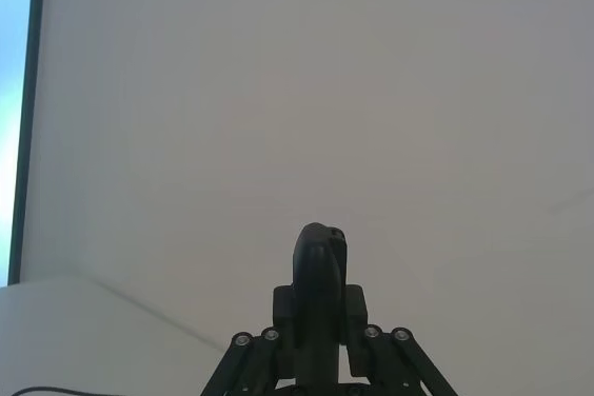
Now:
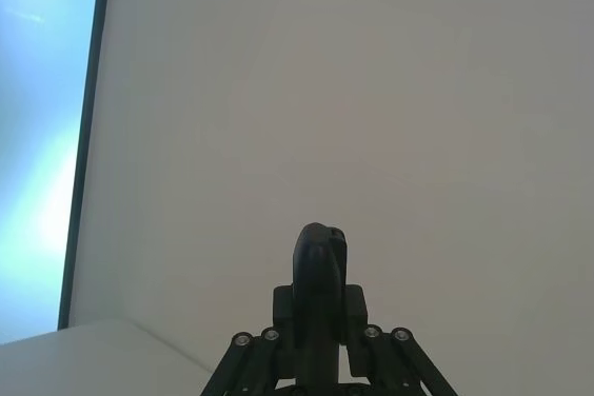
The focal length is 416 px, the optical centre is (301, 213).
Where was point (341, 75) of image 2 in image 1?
[302, 3]
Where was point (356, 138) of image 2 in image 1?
[318, 69]
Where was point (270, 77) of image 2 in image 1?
[227, 7]
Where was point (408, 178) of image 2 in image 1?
[370, 109]
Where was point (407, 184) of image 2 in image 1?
[369, 115]
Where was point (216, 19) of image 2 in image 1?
out of view
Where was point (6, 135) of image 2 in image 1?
out of view
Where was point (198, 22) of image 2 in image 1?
out of view
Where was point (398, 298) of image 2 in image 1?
[361, 230]
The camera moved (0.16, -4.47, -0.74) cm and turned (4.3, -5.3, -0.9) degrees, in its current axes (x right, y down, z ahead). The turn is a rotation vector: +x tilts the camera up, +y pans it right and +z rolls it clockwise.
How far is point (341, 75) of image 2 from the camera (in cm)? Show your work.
Same point in image 1: (302, 3)
Lens distortion: small
Corrected for the turn = (302, 3) rotated by (-4.3, 5.3, 0.9) degrees = (343, 40)
Disparity in y = 40 - 75 = -35 px
Pixels from centre = 40 - 213 = -173 px
Depth = (focal length × move down - pixels from centre × move ahead) / disparity = (416 × (-4.47) - (-173) × (-0.74)) / (-35) = (-1859.52 - 128.02) / (-35) = -1987.54 / (-35) = 56.8 cm
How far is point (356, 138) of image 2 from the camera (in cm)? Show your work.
Same point in image 1: (318, 69)
Lens distortion: small
Corrected for the turn = (318, 69) rotated by (-4.3, 5.3, 0.9) degrees = (358, 103)
Disparity in y = 103 - 138 = -35 px
Pixels from centre = 103 - 213 = -110 px
Depth = (focal length × move down - pixels from centre × move ahead) / disparity = (416 × (-4.47) - (-110) × (-0.74)) / (-35) = (-1859.52 - 81.4) / (-35) = -1940.92 / (-35) = 55.5 cm
